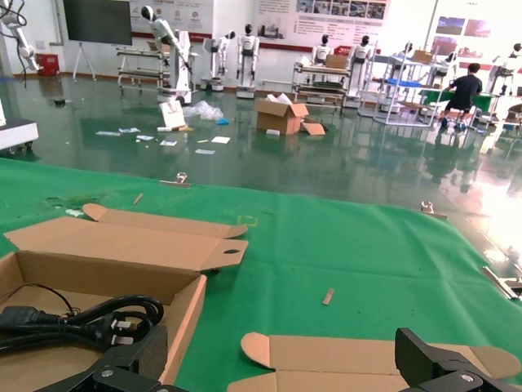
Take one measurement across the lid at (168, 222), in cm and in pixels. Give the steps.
Physical size ≈ 29.0 cm
Endpoints: (83, 211), (242, 233)
Size in pixels = √((242 - 83)² + (233 - 211)²) = 161 px
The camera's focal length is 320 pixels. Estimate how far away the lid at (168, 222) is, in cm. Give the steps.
Depth = focal length × physical size / size in pixels = 320 × 29.0 / 161 = 57.6 cm
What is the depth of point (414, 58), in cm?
461.6
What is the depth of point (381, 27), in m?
5.136
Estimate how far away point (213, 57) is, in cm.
557.4
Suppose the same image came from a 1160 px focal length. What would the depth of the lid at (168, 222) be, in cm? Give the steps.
Depth = focal length × physical size / size in pixels = 1160 × 29.0 / 161 = 208.9 cm
